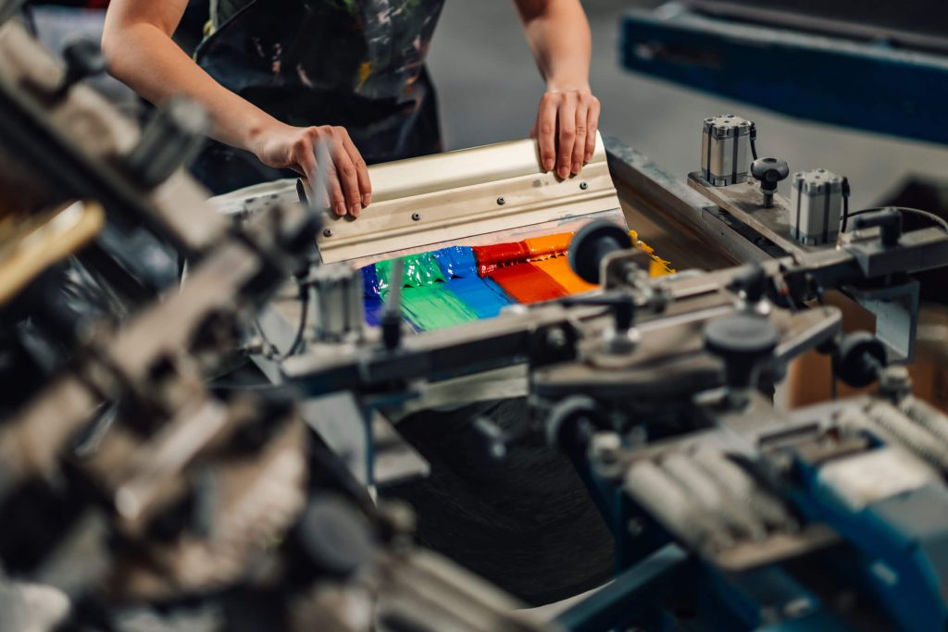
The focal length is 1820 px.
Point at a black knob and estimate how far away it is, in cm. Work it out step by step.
Location: (168, 142)
Opposite edges: (136, 181), (199, 104)
Span in pixels = √((199 − 136)² + (181 − 104)²) = 99 px
Actual span ≈ 8.9 cm
Distance from the camera = focal length × actual span ÷ span in pixels = 1820 × 8.9 ÷ 99 = 163.6 cm
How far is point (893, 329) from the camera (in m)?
2.07
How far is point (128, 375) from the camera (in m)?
1.56
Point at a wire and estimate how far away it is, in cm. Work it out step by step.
Location: (302, 323)
Opposite edges: (292, 354), (307, 291)
Span in pixels = √((307 − 292)² + (354 − 291)²) = 65 px
Actual span ≈ 6.7 cm
Distance from the camera = focal length × actual span ÷ span in pixels = 1820 × 6.7 ÷ 65 = 187.6 cm
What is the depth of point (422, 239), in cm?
223.5
